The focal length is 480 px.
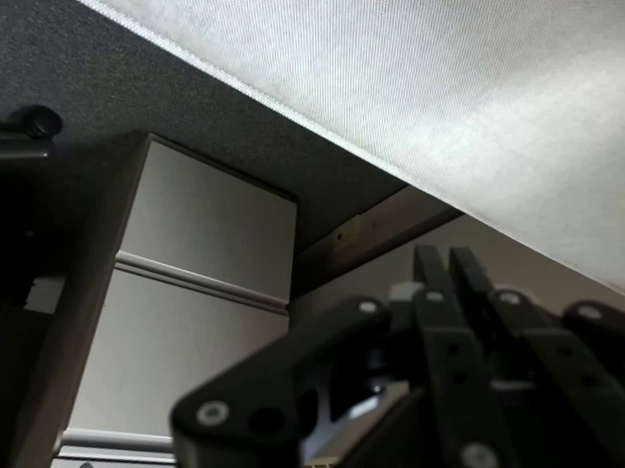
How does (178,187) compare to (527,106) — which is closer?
(527,106)

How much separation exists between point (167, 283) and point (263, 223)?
27.8 cm

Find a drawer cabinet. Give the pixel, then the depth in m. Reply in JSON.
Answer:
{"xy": [183, 324], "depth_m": 0.993}

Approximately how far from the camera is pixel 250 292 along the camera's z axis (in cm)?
109.2

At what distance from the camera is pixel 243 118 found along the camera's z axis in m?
1.069

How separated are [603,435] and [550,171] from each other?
31.1 cm

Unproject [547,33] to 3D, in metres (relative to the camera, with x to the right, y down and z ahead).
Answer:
(0.122, -0.105, 0.240)

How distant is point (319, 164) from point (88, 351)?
64.6 centimetres

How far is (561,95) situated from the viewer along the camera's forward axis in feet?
0.903

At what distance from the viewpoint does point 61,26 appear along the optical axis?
909mm

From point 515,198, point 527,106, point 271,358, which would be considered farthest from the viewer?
point 515,198

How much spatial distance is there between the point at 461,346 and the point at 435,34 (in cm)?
20.7

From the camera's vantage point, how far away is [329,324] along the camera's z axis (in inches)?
4.46

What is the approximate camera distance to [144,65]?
0.969m

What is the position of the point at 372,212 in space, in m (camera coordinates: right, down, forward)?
(0.171, -0.060, 1.341)

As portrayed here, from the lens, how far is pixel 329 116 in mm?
318

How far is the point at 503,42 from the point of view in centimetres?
25.0

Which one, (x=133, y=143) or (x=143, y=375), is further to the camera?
(x=133, y=143)
